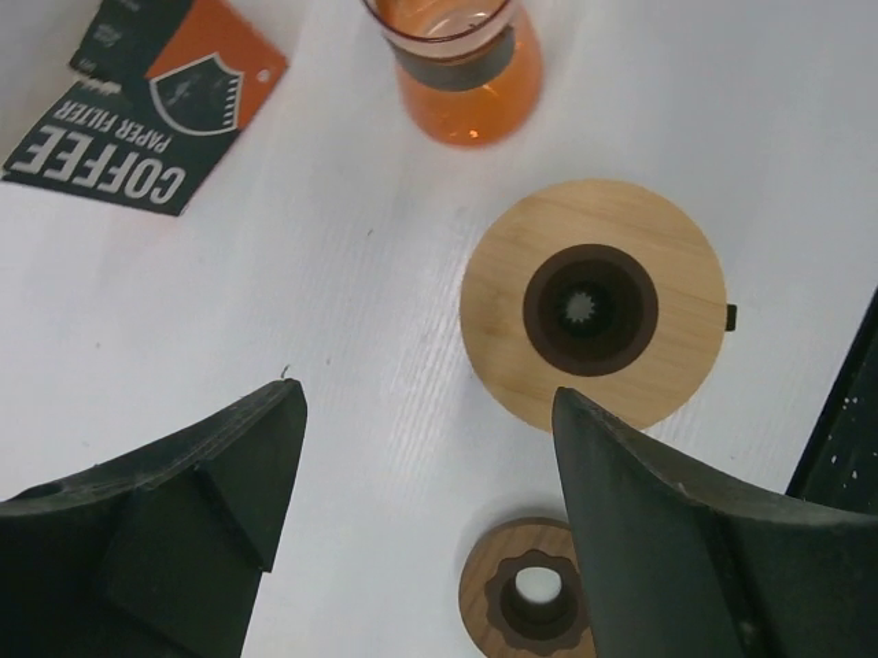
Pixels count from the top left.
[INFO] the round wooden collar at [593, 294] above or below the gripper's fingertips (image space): above
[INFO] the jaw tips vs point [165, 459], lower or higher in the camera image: higher
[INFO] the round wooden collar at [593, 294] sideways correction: right by 7.5 centimetres
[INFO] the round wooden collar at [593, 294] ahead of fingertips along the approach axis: 9.8 centimetres
